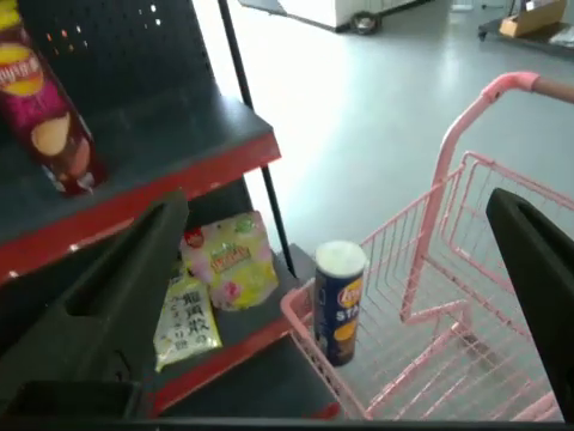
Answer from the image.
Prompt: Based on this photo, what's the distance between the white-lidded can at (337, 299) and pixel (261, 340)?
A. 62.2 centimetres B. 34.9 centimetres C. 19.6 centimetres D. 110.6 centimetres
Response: B. 34.9 centimetres

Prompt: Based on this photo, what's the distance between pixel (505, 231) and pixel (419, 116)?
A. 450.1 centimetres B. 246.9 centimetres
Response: B. 246.9 centimetres

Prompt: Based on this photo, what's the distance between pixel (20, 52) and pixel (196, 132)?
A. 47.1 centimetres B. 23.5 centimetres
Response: B. 23.5 centimetres

